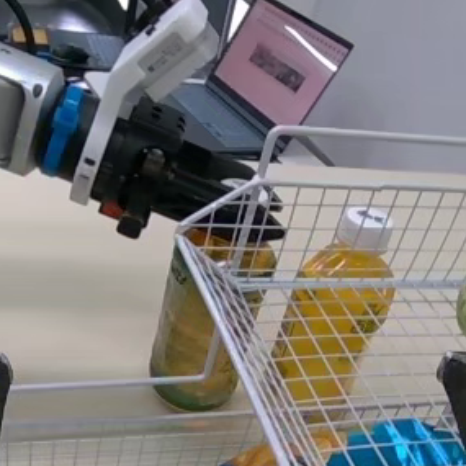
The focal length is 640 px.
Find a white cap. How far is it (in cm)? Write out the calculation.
Position in the image: (365, 229)
Edges: (339, 225), (391, 232)
Size in the image = √((391 − 339)² + (232 − 225)²) = 52 px
True size ≈ 2.9 cm
Distance from the camera = focal length × true size ÷ size in the image = 640 × 2.9 ÷ 52 = 35.7 cm
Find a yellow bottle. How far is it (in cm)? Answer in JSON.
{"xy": [329, 326], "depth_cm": 36.7}
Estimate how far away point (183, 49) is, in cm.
30.3
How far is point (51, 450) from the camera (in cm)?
38.7
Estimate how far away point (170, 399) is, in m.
0.432
